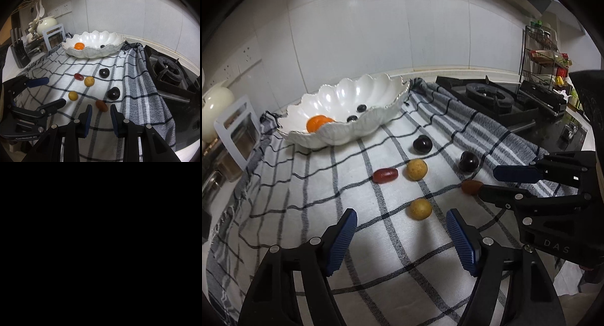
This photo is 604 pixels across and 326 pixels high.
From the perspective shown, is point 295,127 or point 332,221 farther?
point 295,127

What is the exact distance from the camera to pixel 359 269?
0.123 meters

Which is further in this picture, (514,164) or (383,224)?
(514,164)

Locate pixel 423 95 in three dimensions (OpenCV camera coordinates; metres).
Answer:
(0.056, -0.188, 0.355)

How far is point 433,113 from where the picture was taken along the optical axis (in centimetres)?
27.7

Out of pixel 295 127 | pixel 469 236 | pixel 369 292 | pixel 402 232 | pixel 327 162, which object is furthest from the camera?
pixel 295 127

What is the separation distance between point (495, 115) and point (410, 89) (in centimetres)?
23.7

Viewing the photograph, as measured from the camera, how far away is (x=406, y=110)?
0.315 metres

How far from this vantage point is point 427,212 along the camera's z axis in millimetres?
147

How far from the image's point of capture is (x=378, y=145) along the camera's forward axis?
0.800 ft

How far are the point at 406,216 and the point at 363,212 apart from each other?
4.9cm

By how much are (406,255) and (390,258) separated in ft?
0.051

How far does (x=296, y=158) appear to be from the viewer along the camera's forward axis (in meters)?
0.237

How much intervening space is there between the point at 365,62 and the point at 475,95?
31.8 cm

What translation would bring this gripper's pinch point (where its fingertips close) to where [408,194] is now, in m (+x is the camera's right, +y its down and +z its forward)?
(0.008, -0.006, 0.049)

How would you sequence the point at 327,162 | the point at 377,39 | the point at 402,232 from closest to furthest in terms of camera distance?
the point at 402,232 < the point at 327,162 < the point at 377,39

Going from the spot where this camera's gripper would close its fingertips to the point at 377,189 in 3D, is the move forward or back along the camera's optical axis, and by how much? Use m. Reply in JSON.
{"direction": "forward", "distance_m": 0.057}

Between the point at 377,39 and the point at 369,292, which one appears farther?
the point at 377,39

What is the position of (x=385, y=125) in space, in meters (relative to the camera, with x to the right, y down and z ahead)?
(-0.029, -0.085, 0.283)

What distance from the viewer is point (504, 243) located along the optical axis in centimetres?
12.3

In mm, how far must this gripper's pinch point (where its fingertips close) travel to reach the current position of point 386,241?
41

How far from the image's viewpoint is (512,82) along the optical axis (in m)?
0.530

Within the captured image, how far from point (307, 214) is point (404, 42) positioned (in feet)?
1.621

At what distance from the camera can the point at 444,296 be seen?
0.328 feet

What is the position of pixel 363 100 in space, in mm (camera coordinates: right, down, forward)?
(-97, -178, 360)

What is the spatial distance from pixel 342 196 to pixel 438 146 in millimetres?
153

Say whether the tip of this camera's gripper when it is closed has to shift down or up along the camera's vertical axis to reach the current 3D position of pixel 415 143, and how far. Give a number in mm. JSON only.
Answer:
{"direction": "up", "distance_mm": 72}
